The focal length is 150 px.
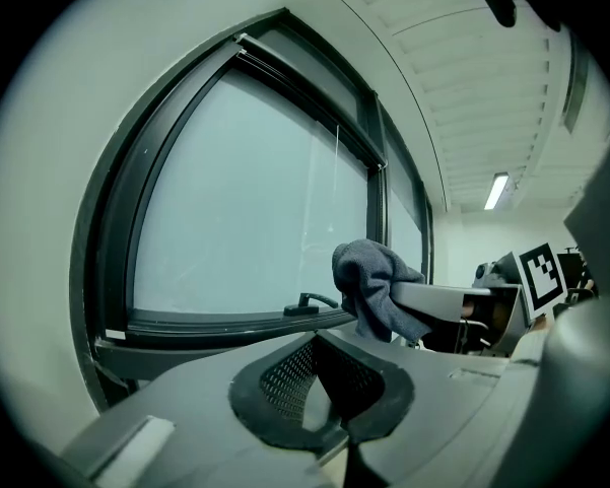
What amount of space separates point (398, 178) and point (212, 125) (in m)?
1.47

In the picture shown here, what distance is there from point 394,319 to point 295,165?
1.571 feet

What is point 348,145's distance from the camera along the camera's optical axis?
0.63 metres

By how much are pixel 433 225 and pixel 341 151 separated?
2.64 m

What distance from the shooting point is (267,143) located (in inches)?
15.70

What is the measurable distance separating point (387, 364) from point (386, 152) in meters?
1.03

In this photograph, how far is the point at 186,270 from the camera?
0.870ft

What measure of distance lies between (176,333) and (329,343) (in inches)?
10.08

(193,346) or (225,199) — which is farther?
(225,199)

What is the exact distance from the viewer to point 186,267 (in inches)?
10.45

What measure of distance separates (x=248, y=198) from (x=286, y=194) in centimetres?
11.9

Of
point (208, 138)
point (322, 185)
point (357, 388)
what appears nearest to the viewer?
point (357, 388)

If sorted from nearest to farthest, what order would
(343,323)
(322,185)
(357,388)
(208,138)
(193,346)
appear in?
(357,388), (193,346), (208,138), (343,323), (322,185)

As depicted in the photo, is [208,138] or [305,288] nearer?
[208,138]

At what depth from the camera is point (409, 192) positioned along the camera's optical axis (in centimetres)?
148.6

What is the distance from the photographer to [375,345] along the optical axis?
0.08 metres

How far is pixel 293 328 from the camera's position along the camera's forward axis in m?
0.33

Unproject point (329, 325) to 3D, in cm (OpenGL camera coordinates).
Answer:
(6.9, -23.4, -40.4)

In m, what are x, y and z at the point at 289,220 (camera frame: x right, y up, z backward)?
(-0.044, 0.068, -0.437)

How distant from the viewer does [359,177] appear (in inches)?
28.27

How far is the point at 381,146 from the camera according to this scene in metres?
0.77

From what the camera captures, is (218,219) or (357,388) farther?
(218,219)

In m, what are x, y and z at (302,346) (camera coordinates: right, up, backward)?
(-0.002, -0.064, -0.084)
